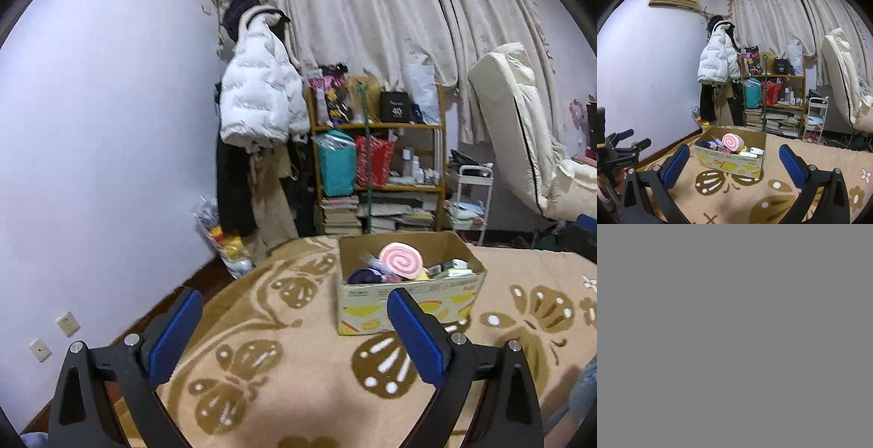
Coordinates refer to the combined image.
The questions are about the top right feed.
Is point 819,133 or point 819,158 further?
point 819,133

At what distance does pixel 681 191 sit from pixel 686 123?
1143mm

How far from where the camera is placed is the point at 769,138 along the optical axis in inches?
21.74

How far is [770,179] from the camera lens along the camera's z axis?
0.305 metres

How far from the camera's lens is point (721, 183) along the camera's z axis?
0.315 metres

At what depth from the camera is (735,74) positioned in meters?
1.072

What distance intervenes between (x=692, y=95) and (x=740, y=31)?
1.093m

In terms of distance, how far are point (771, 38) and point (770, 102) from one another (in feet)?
2.648

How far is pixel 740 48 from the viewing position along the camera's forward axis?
3.943 feet

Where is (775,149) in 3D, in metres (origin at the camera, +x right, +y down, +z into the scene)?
(0.194, 0.166, 0.458)

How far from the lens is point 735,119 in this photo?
4.462 feet

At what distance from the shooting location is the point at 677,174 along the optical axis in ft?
0.241

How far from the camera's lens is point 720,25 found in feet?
2.951

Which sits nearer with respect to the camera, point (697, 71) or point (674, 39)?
point (674, 39)

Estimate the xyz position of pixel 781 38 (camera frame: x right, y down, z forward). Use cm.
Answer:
(53.0, -85.9, 89.0)

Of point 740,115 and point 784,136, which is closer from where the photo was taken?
point 784,136

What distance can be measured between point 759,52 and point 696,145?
121.9cm
